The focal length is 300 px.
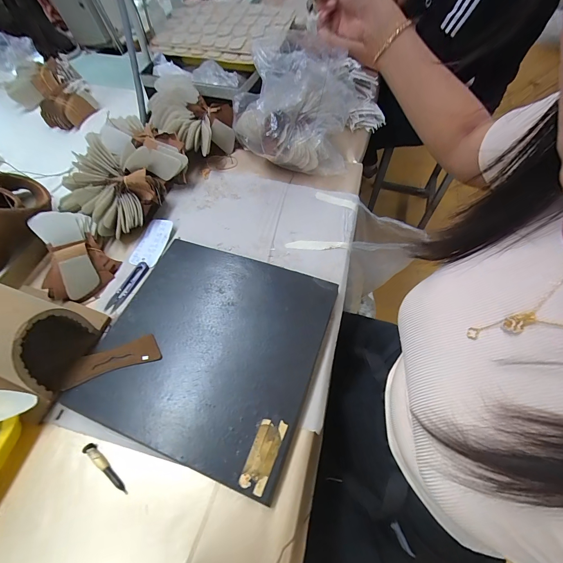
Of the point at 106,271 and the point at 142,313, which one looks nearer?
the point at 142,313

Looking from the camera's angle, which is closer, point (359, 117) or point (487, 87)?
point (359, 117)

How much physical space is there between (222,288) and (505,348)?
1.249ft

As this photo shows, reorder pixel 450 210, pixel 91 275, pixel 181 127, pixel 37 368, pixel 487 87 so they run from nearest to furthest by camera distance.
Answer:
pixel 37 368 < pixel 91 275 < pixel 181 127 < pixel 487 87 < pixel 450 210

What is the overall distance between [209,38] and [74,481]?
92.4 centimetres

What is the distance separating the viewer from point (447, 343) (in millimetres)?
249

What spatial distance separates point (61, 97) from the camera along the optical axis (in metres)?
0.674

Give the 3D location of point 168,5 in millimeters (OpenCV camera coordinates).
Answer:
(-395, -969, 1053)

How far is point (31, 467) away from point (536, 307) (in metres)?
0.561

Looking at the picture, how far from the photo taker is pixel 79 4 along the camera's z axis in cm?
81.2

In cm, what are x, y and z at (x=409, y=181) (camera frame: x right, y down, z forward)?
(74.3, -58.2, 174.0)

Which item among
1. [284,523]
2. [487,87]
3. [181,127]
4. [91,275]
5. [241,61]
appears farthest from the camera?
[487,87]

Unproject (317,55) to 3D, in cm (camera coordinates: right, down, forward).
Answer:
(7.7, -48.0, 63.9)

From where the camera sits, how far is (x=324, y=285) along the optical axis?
19.15 inches

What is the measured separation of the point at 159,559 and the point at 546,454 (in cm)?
39.2

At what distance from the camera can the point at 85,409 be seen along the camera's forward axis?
1.319 ft

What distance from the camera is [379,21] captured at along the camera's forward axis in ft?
1.285

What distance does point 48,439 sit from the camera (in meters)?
0.398

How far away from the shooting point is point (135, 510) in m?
0.360

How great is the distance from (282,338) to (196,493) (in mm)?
218

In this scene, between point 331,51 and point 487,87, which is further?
point 487,87

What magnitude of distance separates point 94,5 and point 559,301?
3.984 feet

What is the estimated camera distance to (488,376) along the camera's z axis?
0.205 m
